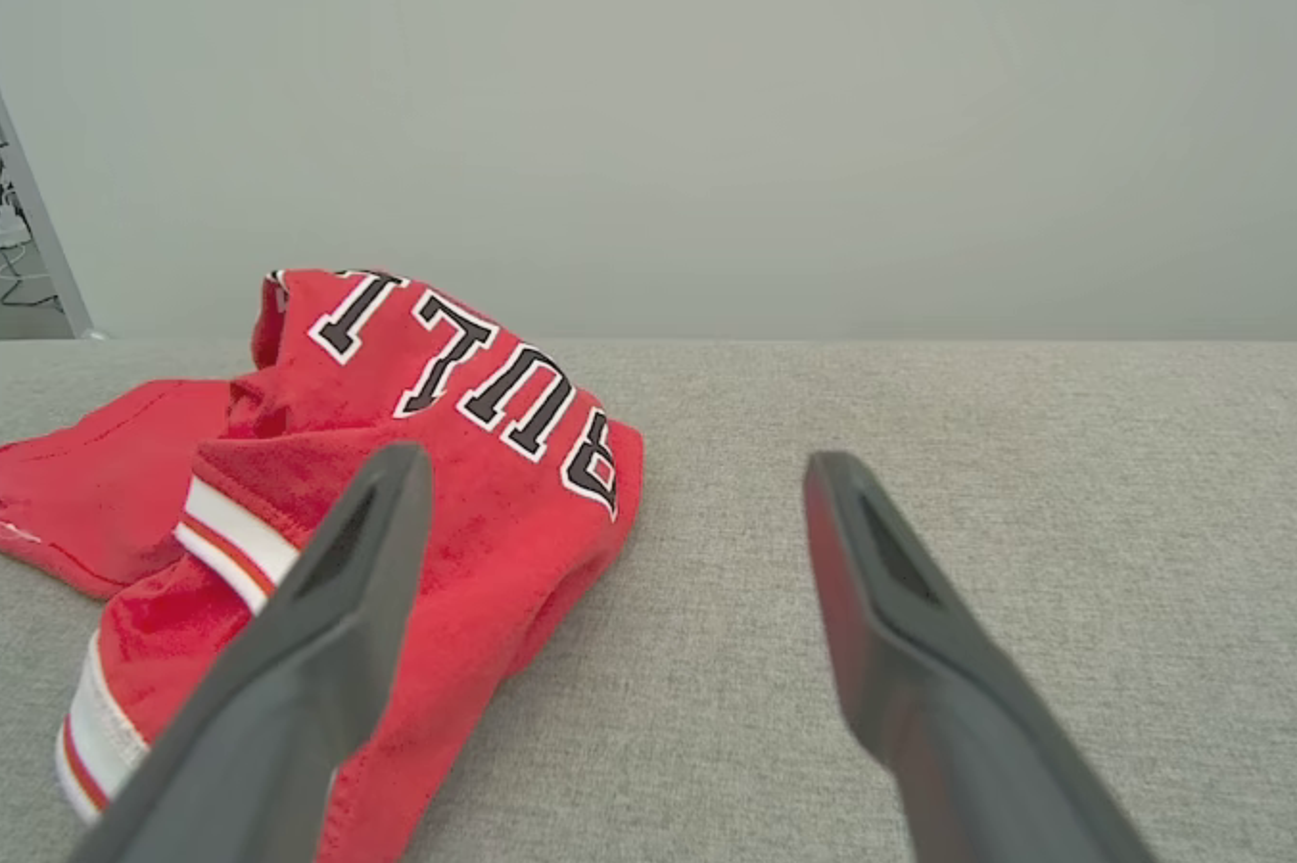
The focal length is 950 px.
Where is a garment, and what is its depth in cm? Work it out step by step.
Location: (384, 369)
Edges: (67, 792), (430, 288)
Size in the image = √((430 - 67)² + (792 - 288)²) = 621 px
True size ≈ 16.8 cm
Distance from the camera = focal length × true size / size in the image = 950 × 16.8 / 621 = 25.7 cm
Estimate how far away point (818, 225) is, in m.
0.660
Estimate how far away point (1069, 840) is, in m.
0.063
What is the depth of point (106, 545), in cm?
33.3
